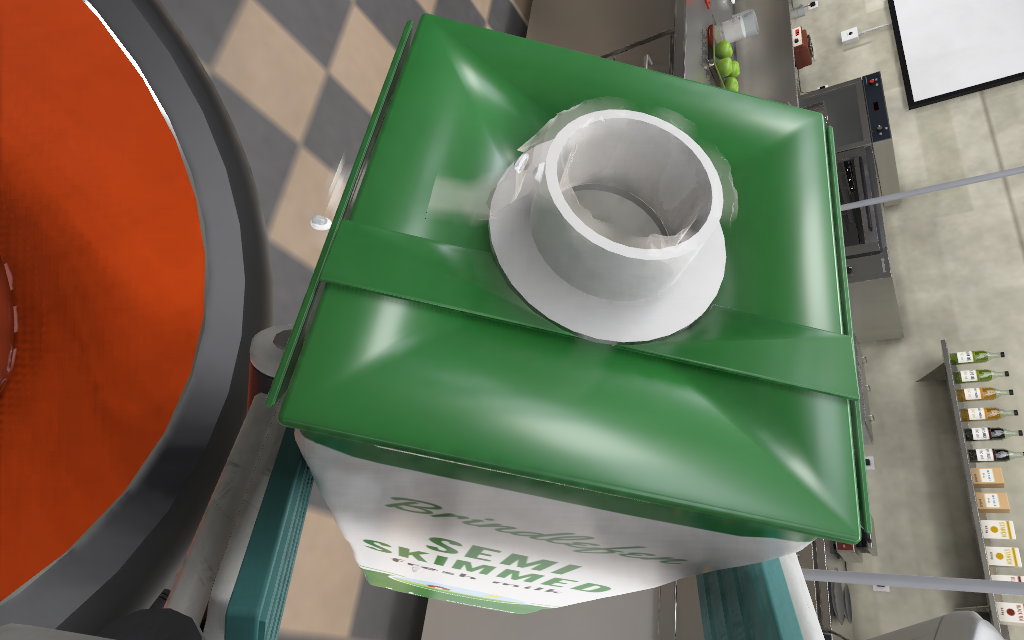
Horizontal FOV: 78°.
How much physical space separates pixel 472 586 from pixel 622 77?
0.448ft

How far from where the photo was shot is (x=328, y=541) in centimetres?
166.9

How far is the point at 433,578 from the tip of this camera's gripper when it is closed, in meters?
0.067

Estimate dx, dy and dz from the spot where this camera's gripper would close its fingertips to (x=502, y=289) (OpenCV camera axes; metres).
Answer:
(-0.004, -0.011, -0.096)

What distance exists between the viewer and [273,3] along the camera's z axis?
1.770 m

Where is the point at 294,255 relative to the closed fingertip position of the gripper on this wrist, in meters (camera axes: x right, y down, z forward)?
(-0.587, -0.181, 1.536)

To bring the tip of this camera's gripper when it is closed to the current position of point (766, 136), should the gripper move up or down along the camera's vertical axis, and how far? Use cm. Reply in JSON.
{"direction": "up", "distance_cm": 3.5}

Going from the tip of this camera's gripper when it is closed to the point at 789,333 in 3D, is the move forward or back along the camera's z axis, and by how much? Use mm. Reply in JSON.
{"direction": "back", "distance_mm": 92}

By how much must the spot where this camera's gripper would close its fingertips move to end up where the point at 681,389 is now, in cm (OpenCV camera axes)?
(1.7, 0.1, -9.8)

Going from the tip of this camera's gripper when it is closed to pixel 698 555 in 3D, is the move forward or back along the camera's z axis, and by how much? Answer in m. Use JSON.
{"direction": "back", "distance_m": 0.085}

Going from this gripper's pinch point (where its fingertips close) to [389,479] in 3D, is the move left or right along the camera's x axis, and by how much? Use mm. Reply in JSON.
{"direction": "left", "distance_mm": 18}

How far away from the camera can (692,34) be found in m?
2.265

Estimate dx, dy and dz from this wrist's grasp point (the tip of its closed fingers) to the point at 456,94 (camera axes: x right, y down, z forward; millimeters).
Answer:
(-10, -39, -83)

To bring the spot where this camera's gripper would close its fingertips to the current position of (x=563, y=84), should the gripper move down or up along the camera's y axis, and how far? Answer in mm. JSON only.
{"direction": "up", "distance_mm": 42}

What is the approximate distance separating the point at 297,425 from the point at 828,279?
7.0cm

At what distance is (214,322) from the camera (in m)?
0.235

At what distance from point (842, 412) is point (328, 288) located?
0.206 feet

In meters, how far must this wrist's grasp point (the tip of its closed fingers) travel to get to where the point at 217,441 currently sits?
0.134

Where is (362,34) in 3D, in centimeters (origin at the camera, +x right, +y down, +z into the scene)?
(-48.5, -92.7, 206.4)

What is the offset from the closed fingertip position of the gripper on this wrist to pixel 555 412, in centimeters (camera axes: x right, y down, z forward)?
(0.2, 0.3, -10.1)
